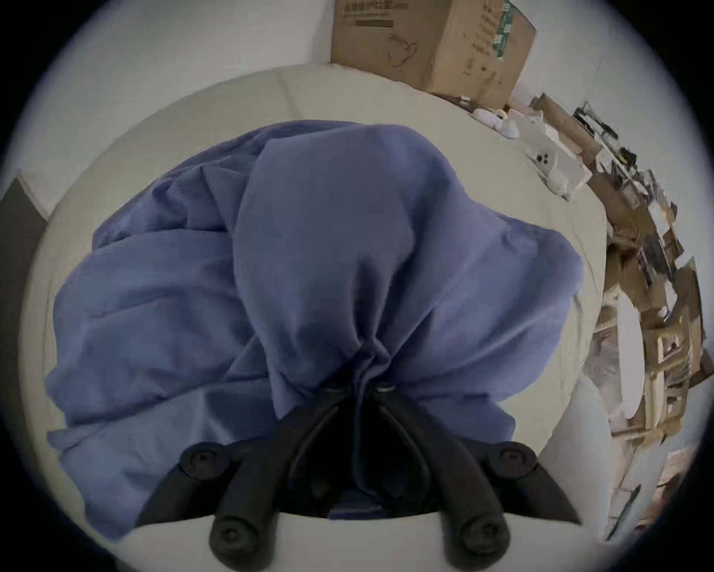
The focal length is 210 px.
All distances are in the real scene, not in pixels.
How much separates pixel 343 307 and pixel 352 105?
1.131 ft

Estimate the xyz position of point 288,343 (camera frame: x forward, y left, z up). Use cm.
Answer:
(10.0, 3.4, -2.8)

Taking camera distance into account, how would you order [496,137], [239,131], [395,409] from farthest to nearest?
[496,137]
[239,131]
[395,409]

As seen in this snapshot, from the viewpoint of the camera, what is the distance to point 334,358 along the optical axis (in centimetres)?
9.9

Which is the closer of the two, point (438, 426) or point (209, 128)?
point (438, 426)

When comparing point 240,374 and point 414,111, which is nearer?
point 240,374

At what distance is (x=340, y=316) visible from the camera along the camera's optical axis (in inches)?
3.77

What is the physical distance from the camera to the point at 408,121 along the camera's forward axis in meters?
0.252

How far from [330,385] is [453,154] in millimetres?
287

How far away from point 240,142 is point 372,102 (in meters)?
0.252

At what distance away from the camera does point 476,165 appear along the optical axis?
221 mm

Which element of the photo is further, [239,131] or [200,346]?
[239,131]

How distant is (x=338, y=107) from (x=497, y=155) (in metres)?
0.271

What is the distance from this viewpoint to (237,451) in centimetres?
4.7

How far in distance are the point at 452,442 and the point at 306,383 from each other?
7.5 cm

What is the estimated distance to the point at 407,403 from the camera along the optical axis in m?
0.075

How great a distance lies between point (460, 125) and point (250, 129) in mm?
355

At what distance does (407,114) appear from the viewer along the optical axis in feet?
0.874

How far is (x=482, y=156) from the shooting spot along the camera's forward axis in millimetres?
238

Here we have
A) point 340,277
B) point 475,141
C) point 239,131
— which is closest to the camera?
point 340,277

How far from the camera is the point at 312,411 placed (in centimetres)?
7.1

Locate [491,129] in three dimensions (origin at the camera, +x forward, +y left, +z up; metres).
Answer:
(0.335, -0.311, 0.367)

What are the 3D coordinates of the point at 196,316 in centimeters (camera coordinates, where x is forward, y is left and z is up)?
(12.3, 11.6, -2.1)
